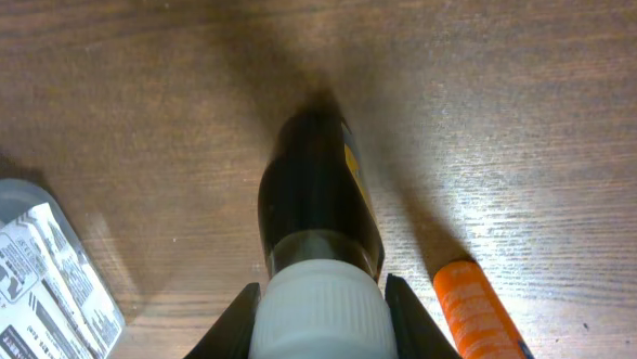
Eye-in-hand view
<question>How far does the camera sit from the point at column 132, row 142 (centimeters)? Just the number.</question>
<answer>16.6</answer>
<question>Please estimate how far the point at column 456, row 196 lies from the point at column 93, row 78. Answer in centimeters. Just the number.</question>
<answer>17.9</answer>
<question>Where along the depth axis is the point at column 256, row 280, counting from the camera (centimeters)? Just the number.</question>
<answer>20.1</answer>
<question>The point at column 93, row 78 is how far from the camera (centimeters)? Just the number.</question>
<answer>15.3</answer>
<question>Along the viewing direction, how far away is the point at column 458, row 249 (centimeters)? Just the number.</question>
<answer>18.8</answer>
<question>What is the Euclidean distance between the point at column 590, row 71 and the point at column 132, row 142 (centimeters)? Just the number.</question>
<answer>20.6</answer>
